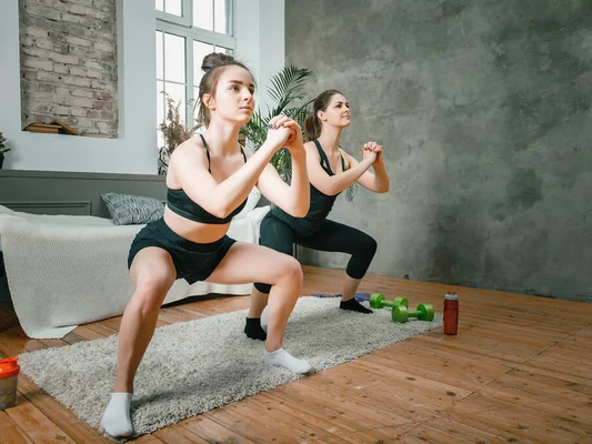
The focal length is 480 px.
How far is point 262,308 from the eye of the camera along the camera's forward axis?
7.62 feet

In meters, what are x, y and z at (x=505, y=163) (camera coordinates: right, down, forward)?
(1.61, -0.45, 3.67)

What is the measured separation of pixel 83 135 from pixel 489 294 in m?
3.57

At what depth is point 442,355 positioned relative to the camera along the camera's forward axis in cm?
212

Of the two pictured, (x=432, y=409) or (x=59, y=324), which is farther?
(x=59, y=324)

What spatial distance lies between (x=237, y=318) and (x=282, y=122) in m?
1.56

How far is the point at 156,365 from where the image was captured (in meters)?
1.90

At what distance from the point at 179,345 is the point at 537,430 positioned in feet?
4.82

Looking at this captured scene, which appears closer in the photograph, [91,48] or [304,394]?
[304,394]

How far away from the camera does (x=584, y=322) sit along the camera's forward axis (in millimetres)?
2778

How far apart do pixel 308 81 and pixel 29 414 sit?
4.28m

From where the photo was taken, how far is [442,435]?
1.37 meters

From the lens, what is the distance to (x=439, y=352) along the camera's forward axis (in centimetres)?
217

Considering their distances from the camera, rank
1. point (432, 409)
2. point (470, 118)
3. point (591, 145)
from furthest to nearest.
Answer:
point (470, 118)
point (591, 145)
point (432, 409)

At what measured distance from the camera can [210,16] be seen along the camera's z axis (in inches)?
210

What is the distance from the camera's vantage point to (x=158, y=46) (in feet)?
16.1

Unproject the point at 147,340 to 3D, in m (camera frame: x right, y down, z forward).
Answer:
(-0.45, 0.36, 1.43)

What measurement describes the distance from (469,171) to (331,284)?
1.45m

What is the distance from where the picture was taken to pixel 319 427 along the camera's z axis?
4.62 feet

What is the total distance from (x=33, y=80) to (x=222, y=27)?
2.32 m

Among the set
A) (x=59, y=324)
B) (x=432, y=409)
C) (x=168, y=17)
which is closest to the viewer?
(x=432, y=409)

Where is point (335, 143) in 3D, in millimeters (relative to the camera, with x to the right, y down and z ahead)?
(220, -432, 2631)
